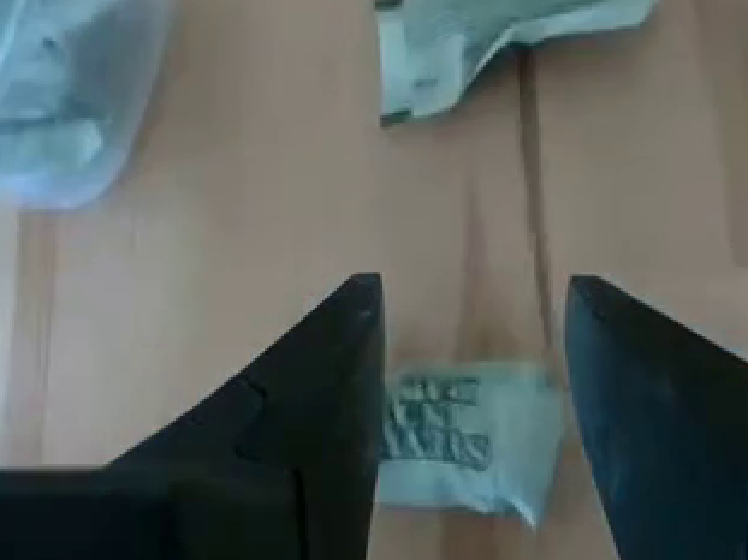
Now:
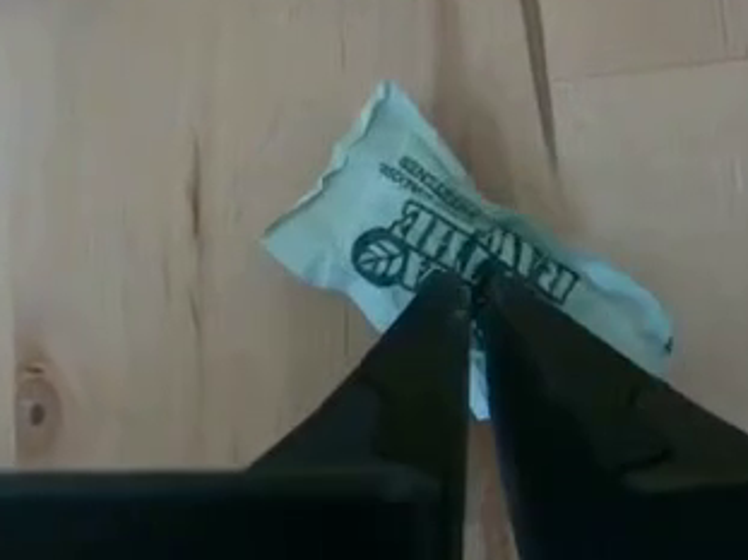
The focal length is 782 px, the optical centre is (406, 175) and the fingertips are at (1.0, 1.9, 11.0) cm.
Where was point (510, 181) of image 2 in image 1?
[518, 365]
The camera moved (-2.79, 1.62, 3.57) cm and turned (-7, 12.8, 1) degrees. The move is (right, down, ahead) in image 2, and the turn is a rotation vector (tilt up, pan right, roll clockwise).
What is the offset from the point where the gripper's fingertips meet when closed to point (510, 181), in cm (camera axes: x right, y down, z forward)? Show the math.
Match in image 1: (518, 365)
Lens distortion: small
Without the rotation = (518, 365) rotated by (7, -12.8, -1) degrees = (344, 265)
Disparity in x = 344 - 510 = -166 px
Pixels from centre = 344 - 406 = -62 px
Depth = (focal length · move right - pixels from centre · move ahead) / disparity = (782 · (-2.79) - (-62) · 3.57) / (-166) = (-2181.78 - (-221.34)) / (-166) = -1960.44 / (-166) = 11.8 cm
Right of the camera = (x - centre x) · depth / focal length = (510 - 406) · 11.8 / 782 = 1.6 cm
Down from the camera = (y - centre y) · depth / focal length = (181 - 175) · 11.8 / 782 = 0.1 cm
Offset = (right, down, depth) - fingertips = (1.6, 0.1, 11.8) - (1.0, 1.9, 11.0) = (0.6, -1.8, 0.8) cm
If I closed now, would that point be between the fingertips? maybe
